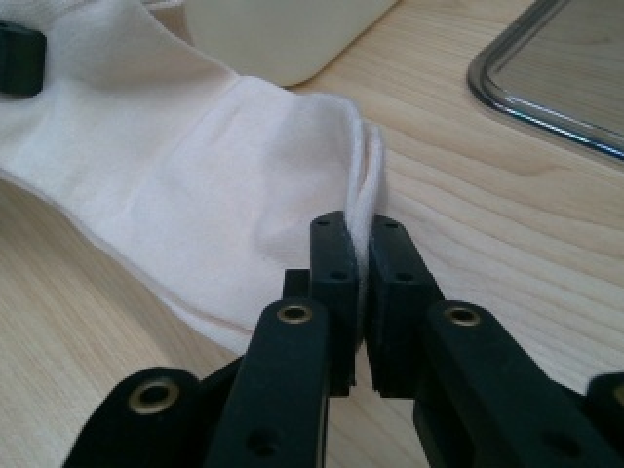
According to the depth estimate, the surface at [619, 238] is 14.6 centimetres from the camera.
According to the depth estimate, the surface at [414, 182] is 17.4 centimetres from the camera.
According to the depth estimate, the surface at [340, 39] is 22.2 centimetres from the camera.
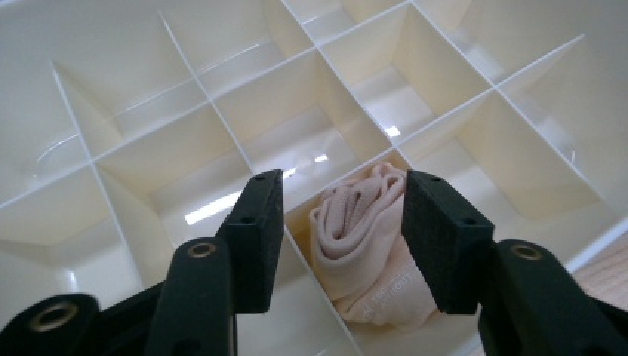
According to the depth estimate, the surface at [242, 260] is 7.3 centimetres from the camera.
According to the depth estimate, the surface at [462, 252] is 6.8 centimetres from the camera.
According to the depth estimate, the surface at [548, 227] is 14.5 centimetres from the camera.
